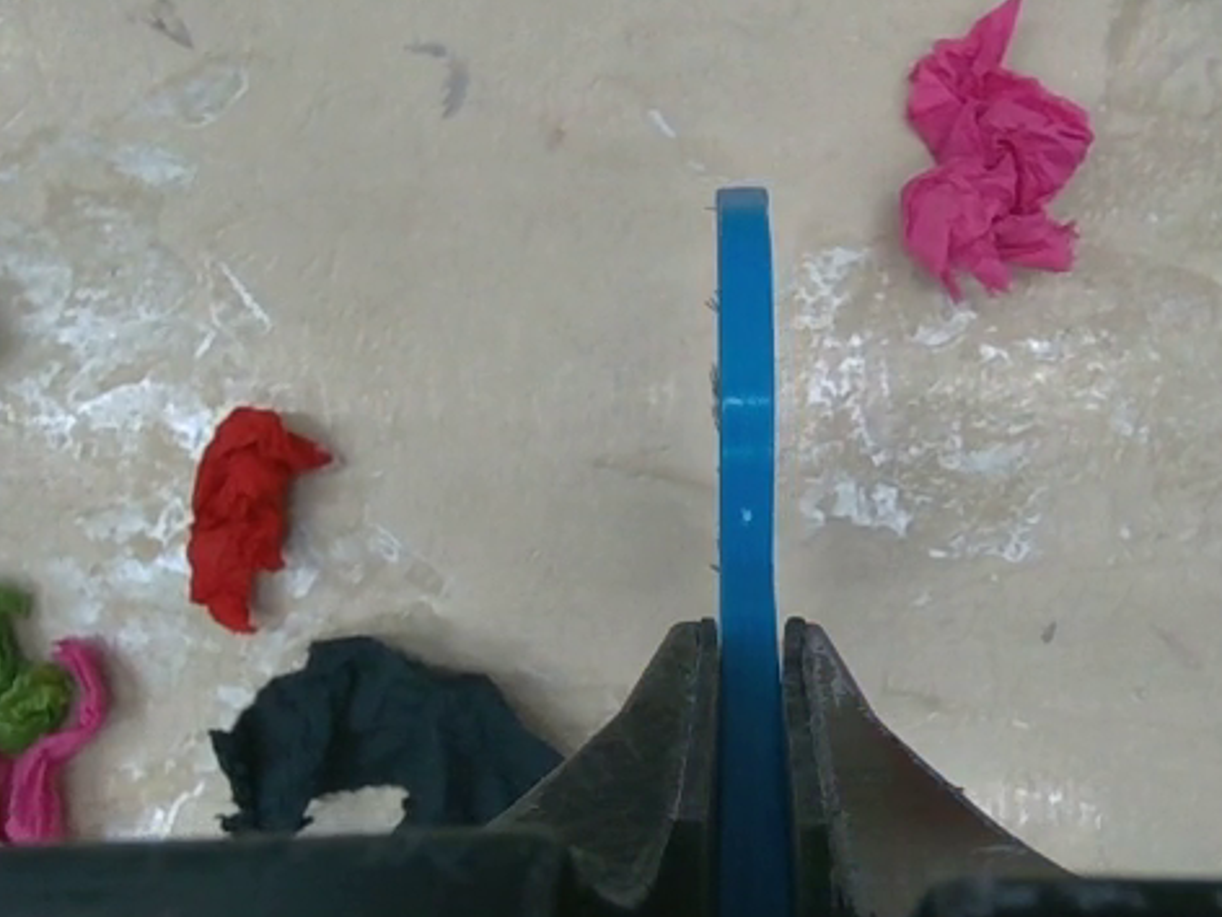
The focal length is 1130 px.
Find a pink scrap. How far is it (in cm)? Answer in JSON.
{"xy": [1005, 133], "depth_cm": 27.2}
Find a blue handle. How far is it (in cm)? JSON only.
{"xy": [754, 907], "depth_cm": 11.3}
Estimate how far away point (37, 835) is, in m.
0.268
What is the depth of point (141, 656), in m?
0.283
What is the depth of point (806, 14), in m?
0.289
